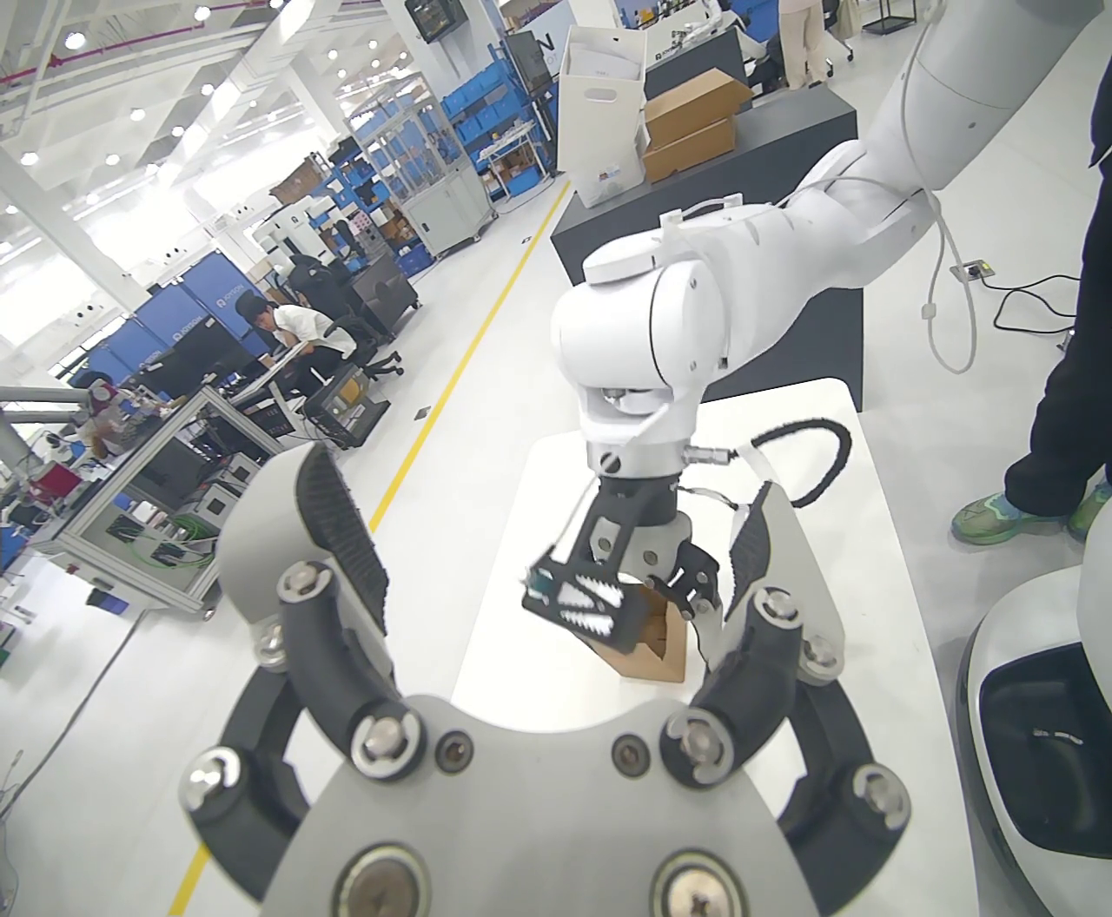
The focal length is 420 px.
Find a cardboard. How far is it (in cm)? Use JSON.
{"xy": [712, 141], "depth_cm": 95.1}
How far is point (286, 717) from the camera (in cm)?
7.6
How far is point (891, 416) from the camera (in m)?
1.31
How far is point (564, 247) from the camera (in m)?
1.18
